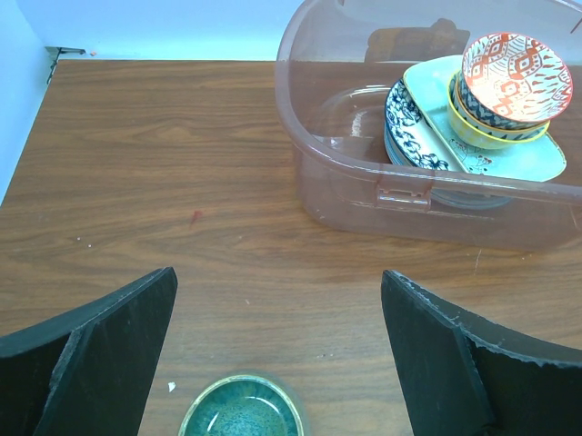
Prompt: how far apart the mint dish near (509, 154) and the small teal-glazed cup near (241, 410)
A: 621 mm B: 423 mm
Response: B: 423 mm

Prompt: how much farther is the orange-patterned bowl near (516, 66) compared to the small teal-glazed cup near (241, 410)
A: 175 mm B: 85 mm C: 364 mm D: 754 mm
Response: B: 85 mm

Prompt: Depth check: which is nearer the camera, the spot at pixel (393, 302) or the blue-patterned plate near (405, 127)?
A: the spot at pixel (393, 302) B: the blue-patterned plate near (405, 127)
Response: A: the spot at pixel (393, 302)

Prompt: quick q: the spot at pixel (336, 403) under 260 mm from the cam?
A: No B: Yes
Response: A: No

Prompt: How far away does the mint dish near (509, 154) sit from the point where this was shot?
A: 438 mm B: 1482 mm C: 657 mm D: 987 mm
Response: A: 438 mm

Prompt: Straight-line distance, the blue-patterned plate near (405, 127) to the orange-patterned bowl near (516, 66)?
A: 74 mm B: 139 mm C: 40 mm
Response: B: 139 mm

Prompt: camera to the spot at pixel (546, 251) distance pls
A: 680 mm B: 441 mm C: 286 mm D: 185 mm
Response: B: 441 mm

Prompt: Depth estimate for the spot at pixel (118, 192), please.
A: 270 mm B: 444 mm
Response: B: 444 mm

